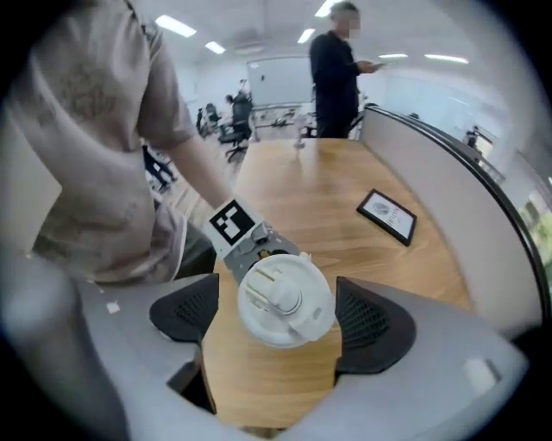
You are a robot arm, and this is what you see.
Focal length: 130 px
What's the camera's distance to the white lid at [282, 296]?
9.0 cm.
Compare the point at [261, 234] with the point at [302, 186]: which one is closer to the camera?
The point at [261, 234].
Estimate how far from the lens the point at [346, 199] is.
42.8 cm.
